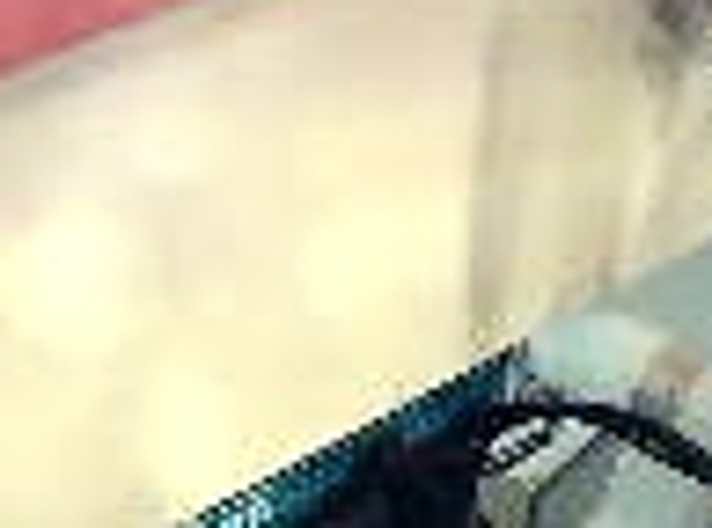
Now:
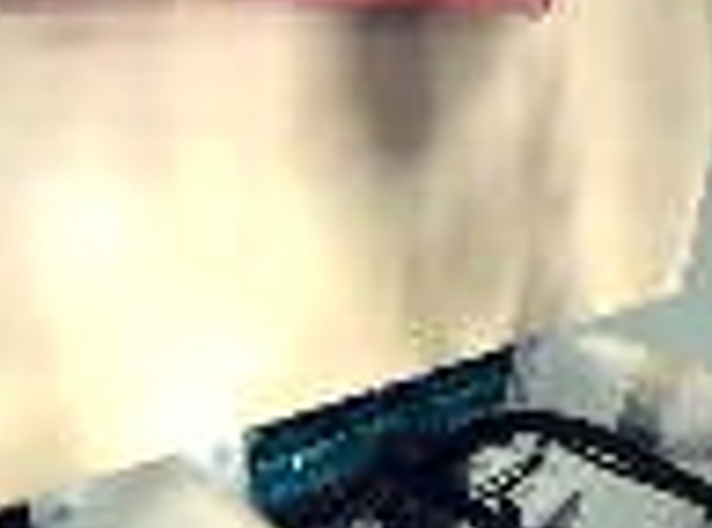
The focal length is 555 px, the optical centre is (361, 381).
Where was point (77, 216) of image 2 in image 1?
out of view
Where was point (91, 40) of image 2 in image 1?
out of view
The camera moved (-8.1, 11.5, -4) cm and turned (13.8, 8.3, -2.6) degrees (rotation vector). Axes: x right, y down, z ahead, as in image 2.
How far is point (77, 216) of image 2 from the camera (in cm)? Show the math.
Same point in image 1: out of view, so can't triangulate
Depth: about 19.9 cm
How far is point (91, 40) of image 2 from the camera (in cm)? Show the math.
Same point in image 1: out of view, so can't triangulate
Depth: about 17.4 cm
